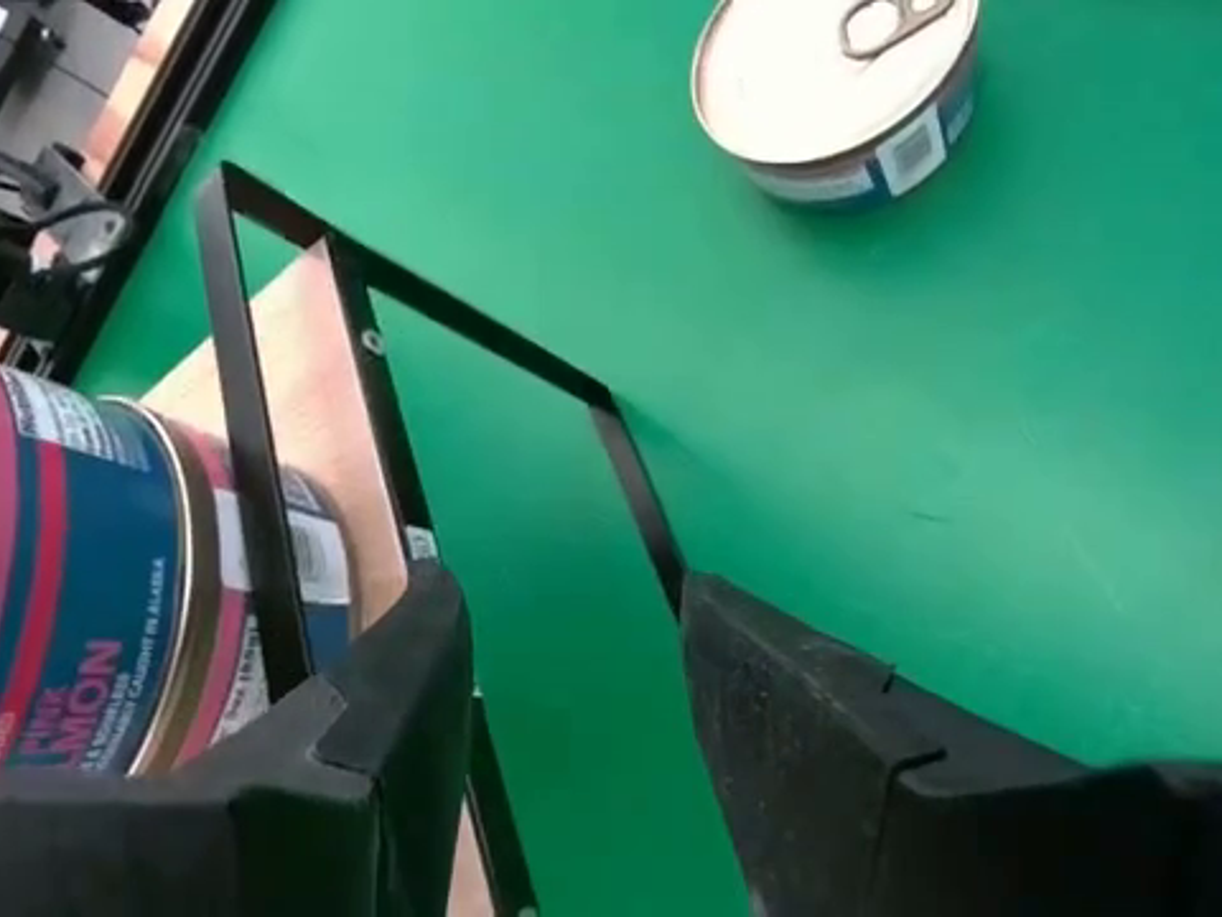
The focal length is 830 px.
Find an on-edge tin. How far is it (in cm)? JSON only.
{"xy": [831, 77], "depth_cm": 26.0}
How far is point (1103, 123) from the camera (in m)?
0.248
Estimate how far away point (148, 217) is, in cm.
57.2
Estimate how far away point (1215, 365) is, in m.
0.218
